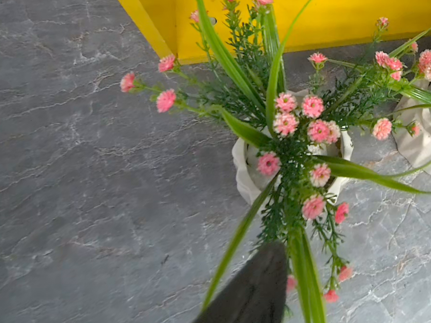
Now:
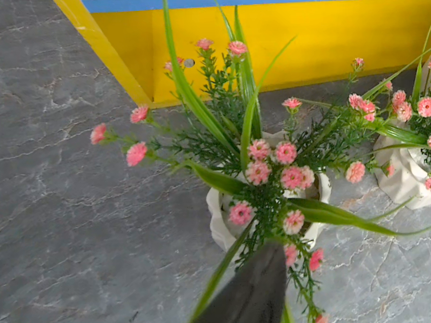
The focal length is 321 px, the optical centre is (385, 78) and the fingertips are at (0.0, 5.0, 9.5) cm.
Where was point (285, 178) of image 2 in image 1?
[313, 131]
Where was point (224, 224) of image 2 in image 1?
[249, 177]
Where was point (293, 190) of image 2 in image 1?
[319, 145]
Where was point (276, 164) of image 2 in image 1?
[302, 118]
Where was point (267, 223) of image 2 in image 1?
[292, 176]
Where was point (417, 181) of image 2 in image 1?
out of view
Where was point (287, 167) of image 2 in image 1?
[314, 120]
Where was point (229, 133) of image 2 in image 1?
[255, 87]
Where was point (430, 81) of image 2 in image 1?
out of view
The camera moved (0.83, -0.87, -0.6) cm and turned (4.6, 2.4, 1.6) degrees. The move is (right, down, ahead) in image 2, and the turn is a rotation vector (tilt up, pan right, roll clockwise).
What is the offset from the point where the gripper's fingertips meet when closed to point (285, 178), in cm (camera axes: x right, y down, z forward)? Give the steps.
In image 1: (313, 131)
Lens distortion: small, but non-square pixels can throw off triangulation
Depth by eye ≈ 16.1 cm
Right of the camera ≈ -5.0 cm
Down from the camera ≈ 4.7 cm
Offset = (right, down, depth) - fingertips = (-5.0, 4.7, 16.1) - (0.0, 5.0, 9.5) = (-5.0, -0.3, 6.6) cm
Would the fingertips close on that exact spot? no
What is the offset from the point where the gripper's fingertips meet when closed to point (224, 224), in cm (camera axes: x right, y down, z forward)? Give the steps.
In image 1: (249, 177)
Lens distortion: small, but non-square pixels can throw off triangulation
Depth by eye ≈ 21.0 cm
Right of the camera ≈ -10.6 cm
Down from the camera ≈ 9.0 cm
Offset = (right, down, depth) - fingertips = (-10.6, 9.0, 21.0) - (0.0, 5.0, 9.5) = (-10.6, 4.0, 11.5) cm
Would the fingertips close on that exact spot? no
